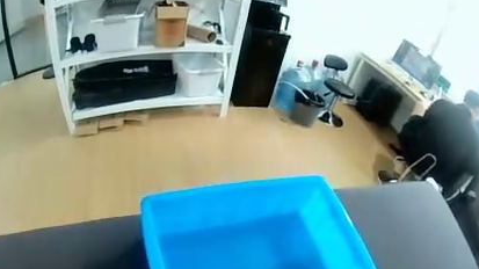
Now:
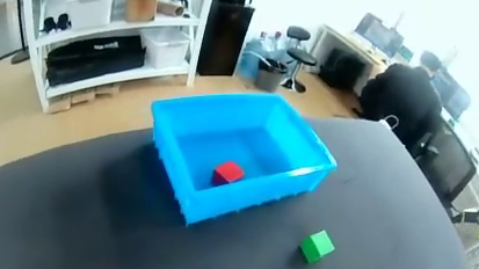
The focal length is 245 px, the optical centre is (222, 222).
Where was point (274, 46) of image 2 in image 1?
[311, 77]
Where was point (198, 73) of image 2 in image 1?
[232, 103]
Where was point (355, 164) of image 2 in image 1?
[400, 251]
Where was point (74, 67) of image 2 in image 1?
[102, 91]
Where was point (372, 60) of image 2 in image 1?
[411, 93]
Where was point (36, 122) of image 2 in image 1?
[62, 145]
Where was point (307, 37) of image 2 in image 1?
[345, 67]
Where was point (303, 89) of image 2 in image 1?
[340, 123]
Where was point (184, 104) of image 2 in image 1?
[190, 200]
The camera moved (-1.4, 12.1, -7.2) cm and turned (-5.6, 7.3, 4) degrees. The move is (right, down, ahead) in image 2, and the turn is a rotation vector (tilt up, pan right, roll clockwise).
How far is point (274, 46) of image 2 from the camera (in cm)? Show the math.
Same point in image 1: (311, 77)
Lens distortion: too large to triangulate
Depth ≈ 173.3 cm
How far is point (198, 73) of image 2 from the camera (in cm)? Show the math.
Same point in image 1: (232, 103)
Lens distortion: too large to triangulate
Depth ≈ 174.1 cm
